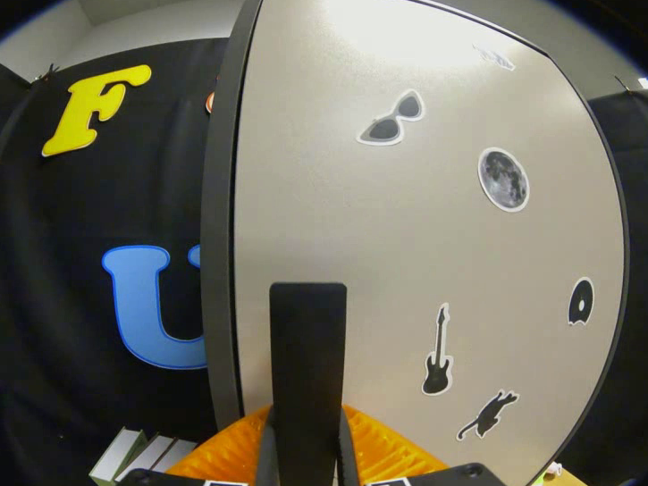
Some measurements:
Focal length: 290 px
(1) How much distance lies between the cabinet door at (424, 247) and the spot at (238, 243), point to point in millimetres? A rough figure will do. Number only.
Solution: 103
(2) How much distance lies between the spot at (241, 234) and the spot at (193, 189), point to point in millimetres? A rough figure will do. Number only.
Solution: 538
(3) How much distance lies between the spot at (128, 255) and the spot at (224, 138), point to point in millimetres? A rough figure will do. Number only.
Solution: 541
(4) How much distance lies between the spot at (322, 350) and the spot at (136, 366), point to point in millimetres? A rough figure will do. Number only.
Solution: 626
